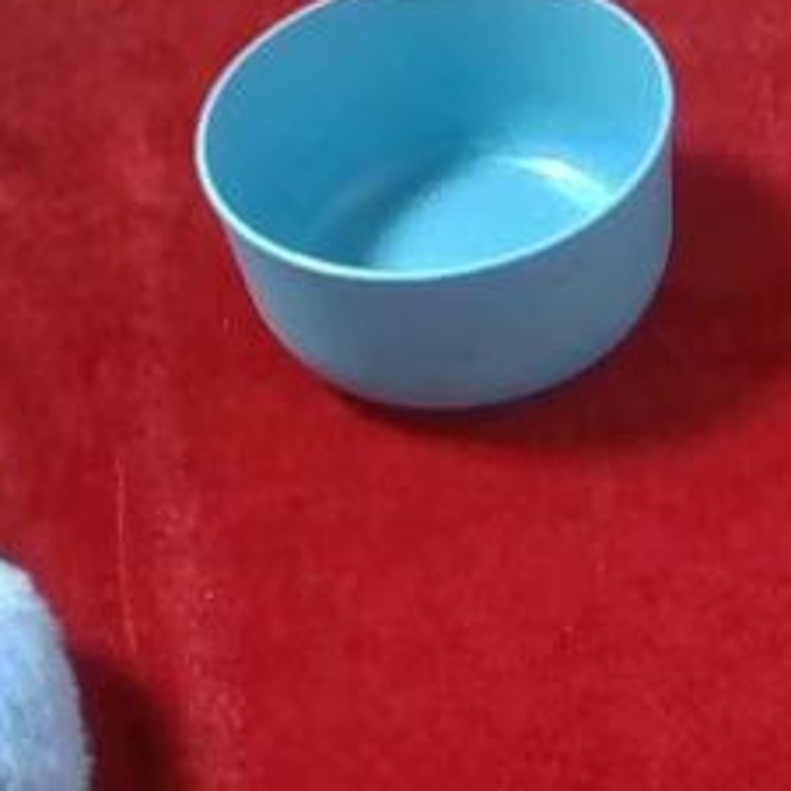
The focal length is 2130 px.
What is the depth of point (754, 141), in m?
0.583
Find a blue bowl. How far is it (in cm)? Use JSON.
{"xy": [432, 155], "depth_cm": 57.2}
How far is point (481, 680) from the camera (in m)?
0.467
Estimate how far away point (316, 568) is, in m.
0.493
